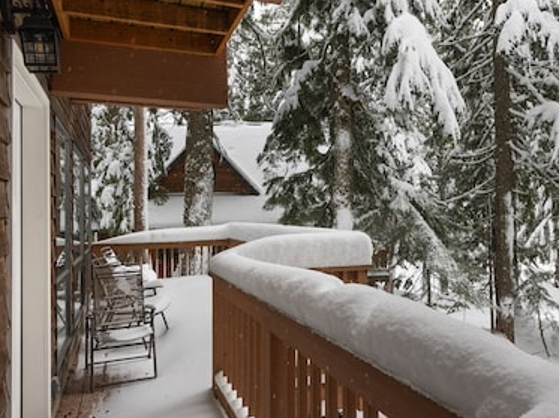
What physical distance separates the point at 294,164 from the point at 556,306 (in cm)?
576

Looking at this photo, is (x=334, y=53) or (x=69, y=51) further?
(x=334, y=53)

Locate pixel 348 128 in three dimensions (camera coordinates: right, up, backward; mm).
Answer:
(1215, 1431, -8988)

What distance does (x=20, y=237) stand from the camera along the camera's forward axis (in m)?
3.67

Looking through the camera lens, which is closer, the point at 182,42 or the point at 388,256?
the point at 182,42

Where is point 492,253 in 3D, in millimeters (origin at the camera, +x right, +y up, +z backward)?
(4216, -884, -10177)

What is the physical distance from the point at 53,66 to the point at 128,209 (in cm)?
1174

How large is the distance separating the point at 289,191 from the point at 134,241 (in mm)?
3131

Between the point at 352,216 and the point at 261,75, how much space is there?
550cm

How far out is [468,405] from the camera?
112 cm

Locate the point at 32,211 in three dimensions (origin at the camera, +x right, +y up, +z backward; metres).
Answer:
(-1.79, -0.02, -3.70)

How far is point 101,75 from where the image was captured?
3.69m

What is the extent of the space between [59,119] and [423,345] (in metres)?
3.88

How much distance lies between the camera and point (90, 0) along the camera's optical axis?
3034mm

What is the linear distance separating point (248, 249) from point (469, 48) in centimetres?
726

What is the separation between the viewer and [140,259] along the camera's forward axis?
9.16 m

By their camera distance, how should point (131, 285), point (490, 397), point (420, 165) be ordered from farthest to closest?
point (420, 165)
point (131, 285)
point (490, 397)

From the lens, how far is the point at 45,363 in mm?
3674

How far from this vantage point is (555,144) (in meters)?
8.45

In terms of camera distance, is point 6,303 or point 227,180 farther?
point 227,180

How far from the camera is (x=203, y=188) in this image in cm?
1042

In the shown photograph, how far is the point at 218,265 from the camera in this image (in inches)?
142

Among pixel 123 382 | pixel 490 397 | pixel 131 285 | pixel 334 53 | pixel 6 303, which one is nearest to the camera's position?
pixel 490 397
